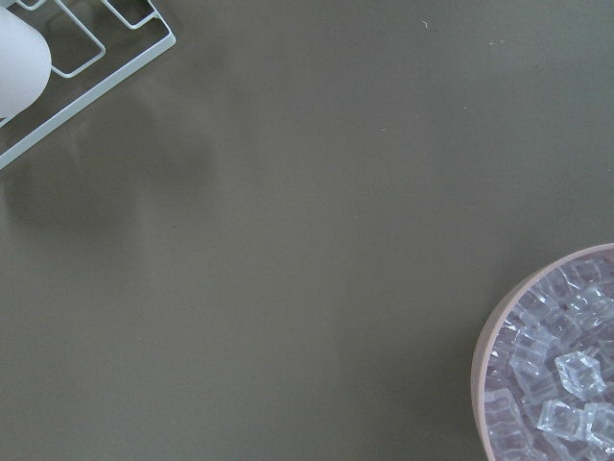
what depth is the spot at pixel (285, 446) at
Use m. The estimated depth of the spot at pixel (285, 446) from the camera is 0.362 m.
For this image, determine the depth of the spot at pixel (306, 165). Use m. In camera coordinates, the spot at pixel (306, 165) has a depth of 0.388 m.
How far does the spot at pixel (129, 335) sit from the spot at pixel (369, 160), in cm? A straight line from the spot at pixel (369, 160) to the spot at pixel (129, 335) would be 25.2 cm long.
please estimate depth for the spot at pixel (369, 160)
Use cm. Seen from the camera, the spot at pixel (369, 160) lies at a depth of 38.6 cm.
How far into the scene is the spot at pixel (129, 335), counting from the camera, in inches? In this image, the depth of the spot at pixel (129, 335) is roughly 14.8 in.
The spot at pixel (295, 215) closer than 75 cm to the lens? yes
